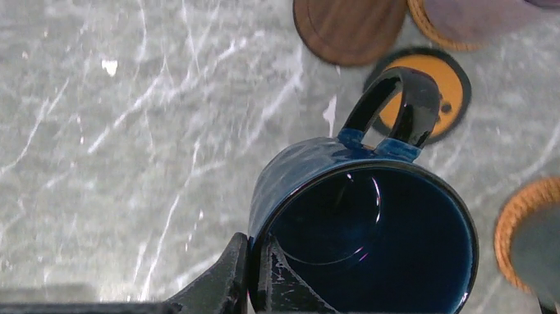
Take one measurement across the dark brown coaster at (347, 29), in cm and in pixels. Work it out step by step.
Actual size ≈ 8.1 cm
Edges: (299, 33), (398, 33)
Apparent size = 398 - 299 = 99 px
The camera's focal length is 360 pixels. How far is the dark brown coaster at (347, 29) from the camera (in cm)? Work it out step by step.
Distance from the camera = focal length × actual size / apparent size = 360 × 8.1 / 99 = 29.5 cm
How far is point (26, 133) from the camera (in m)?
0.277
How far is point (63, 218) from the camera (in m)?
0.288
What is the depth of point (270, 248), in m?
0.120
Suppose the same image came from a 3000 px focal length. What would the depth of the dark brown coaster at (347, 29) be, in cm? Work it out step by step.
Distance from the camera = focal length × actual size / apparent size = 3000 × 8.1 / 99 = 245.5 cm
